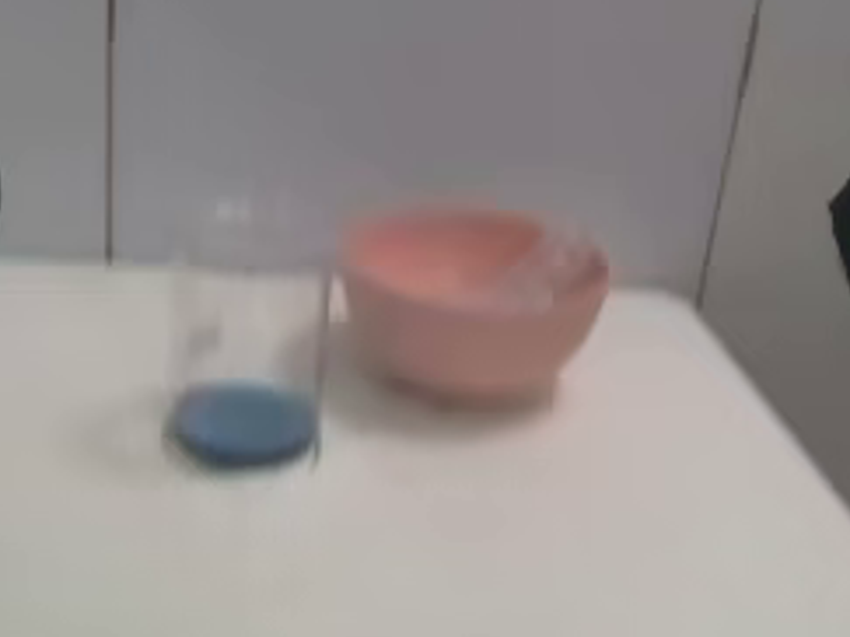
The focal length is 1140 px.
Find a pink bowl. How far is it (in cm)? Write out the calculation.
Location: (473, 344)
Endpoints: (348, 304), (599, 304)
Size in pixels = 599 − 348 = 251 px
Real size ≈ 12.7 cm
Depth = focal length × real size / size in pixels = 1140 × 12.7 / 251 = 57.7 cm
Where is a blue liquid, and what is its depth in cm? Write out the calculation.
Location: (246, 421)
Endpoints: (173, 425), (316, 425)
Size in pixels = 316 − 173 = 143 px
Real size ≈ 6.8 cm
Depth = focal length × real size / size in pixels = 1140 × 6.8 / 143 = 54.2 cm
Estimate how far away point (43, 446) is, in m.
0.55
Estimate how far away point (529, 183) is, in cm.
74.7
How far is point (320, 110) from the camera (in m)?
0.72
